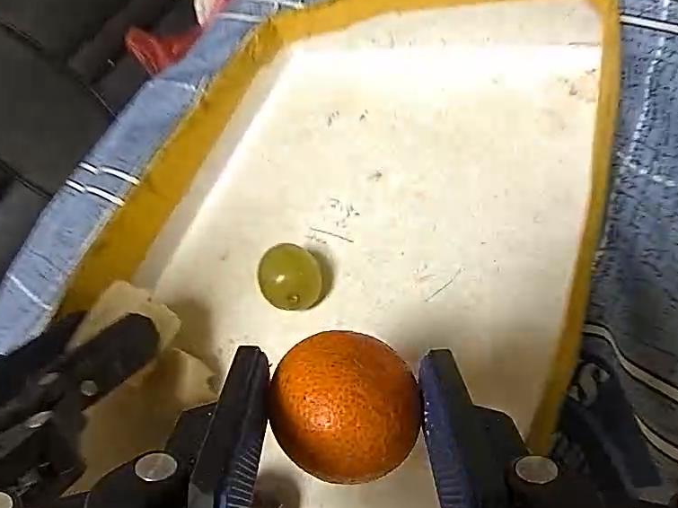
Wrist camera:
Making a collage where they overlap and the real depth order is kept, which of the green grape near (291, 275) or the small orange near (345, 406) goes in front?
The small orange.
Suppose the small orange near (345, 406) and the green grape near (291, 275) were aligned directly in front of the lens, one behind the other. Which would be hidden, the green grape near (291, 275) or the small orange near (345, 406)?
The green grape.
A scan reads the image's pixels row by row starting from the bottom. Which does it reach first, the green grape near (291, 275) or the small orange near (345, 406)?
The small orange.
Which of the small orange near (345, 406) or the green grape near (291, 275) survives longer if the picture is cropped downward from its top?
The small orange.
